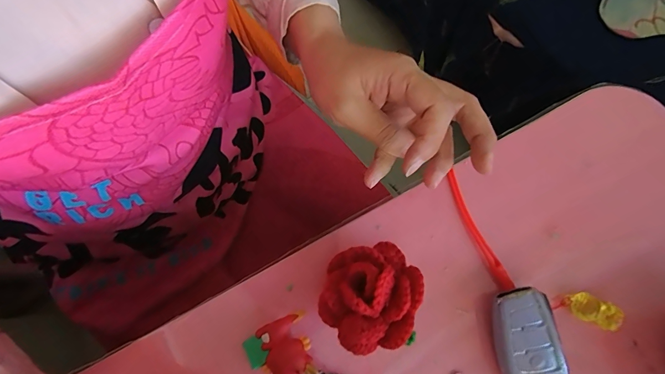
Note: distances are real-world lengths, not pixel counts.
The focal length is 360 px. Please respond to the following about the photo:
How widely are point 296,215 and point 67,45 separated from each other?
14.53 inches

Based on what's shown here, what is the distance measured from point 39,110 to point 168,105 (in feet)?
0.285

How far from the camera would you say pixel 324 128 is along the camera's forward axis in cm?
54.5

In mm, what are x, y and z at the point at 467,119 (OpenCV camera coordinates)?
(87, -43, 232)

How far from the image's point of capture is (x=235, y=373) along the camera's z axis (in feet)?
0.811

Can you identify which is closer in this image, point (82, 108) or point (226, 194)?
point (82, 108)

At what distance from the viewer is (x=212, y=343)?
253mm

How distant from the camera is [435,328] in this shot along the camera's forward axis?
255mm

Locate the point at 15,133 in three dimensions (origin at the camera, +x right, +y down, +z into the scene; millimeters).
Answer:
(-150, -26, 171)

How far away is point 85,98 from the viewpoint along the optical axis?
17.3 cm

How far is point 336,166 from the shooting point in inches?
20.95

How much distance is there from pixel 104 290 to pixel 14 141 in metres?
0.330

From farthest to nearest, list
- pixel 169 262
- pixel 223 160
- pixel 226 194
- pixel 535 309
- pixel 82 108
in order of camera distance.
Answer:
pixel 169 262 > pixel 226 194 > pixel 223 160 > pixel 535 309 > pixel 82 108

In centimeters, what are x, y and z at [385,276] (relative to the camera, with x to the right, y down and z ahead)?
(3.2, 5.4, 21.6)

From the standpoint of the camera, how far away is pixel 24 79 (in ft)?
0.576

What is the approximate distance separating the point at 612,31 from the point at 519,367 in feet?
2.132

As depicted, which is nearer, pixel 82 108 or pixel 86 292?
pixel 82 108

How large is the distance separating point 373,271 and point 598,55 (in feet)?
2.136

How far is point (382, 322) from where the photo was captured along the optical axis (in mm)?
214

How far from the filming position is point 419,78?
222 mm

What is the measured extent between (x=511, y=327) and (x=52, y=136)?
28.7 cm

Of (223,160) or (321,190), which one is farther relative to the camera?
(321,190)

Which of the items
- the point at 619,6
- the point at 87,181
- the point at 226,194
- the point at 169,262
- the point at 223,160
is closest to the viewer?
the point at 87,181
